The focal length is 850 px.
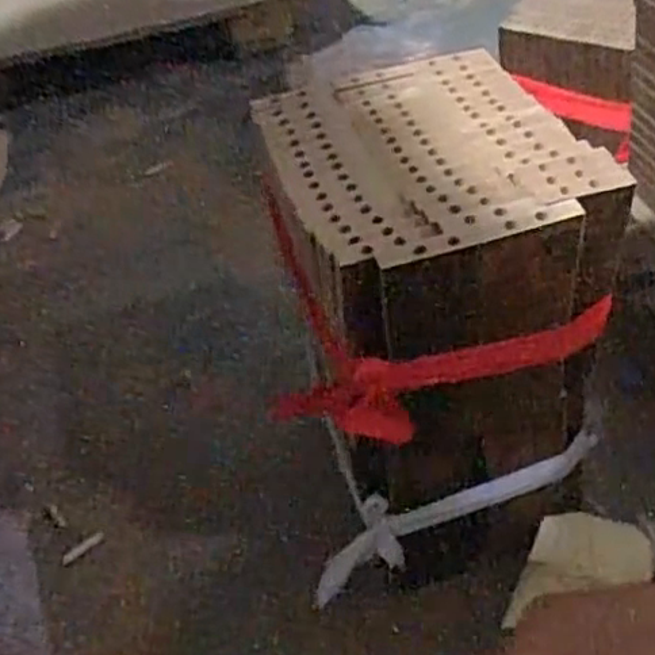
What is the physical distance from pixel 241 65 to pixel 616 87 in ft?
2.480

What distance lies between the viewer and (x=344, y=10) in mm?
1652

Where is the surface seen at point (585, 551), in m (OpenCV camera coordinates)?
(0.213, 0.185, 0.680)

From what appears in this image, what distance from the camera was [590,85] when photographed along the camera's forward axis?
113.8 cm

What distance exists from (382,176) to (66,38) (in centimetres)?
111.6

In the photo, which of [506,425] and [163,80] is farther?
[163,80]

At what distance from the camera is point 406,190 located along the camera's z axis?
53.7cm

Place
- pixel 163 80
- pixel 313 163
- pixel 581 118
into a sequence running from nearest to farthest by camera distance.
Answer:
pixel 313 163 < pixel 581 118 < pixel 163 80

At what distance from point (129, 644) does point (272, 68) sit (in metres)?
1.209

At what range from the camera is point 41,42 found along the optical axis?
4.809 ft

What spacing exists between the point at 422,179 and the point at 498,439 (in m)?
0.230

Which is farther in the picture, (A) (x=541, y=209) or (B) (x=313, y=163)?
(B) (x=313, y=163)

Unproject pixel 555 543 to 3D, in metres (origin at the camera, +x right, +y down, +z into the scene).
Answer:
(0.190, 0.179, 0.689)

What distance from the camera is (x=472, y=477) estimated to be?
2.205 ft

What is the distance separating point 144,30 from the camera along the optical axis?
1511mm

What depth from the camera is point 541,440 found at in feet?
2.171

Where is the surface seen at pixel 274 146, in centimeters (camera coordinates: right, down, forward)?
(-3.5, -12.5, 59.3)

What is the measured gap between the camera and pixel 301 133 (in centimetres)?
60.2

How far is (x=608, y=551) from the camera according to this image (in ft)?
2.215

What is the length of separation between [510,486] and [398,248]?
0.276 m

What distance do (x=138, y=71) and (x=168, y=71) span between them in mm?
52

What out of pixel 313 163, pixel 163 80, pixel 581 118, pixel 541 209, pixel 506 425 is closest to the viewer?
pixel 541 209
